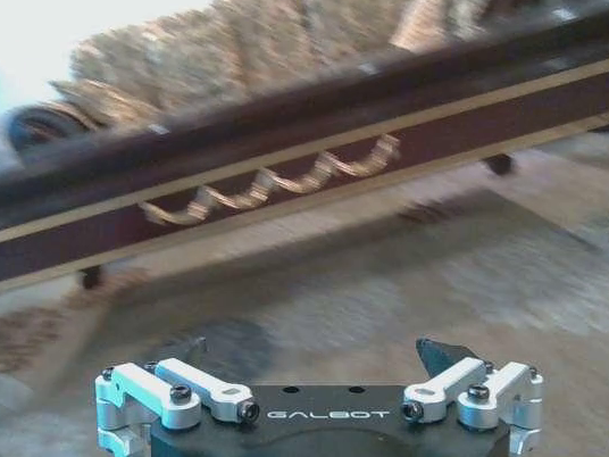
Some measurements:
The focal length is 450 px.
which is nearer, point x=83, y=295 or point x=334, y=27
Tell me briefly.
Looks like point x=83, y=295.

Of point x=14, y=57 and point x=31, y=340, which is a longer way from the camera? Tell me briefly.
Point x=14, y=57 is the farther one.

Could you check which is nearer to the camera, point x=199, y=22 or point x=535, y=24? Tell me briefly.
Pretty sure it's point x=535, y=24.

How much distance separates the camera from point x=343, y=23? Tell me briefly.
234 centimeters from the camera.

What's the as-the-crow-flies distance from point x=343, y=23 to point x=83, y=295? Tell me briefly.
Around 181 centimeters.

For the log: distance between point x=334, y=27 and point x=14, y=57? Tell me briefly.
They're about 185 centimeters apart.

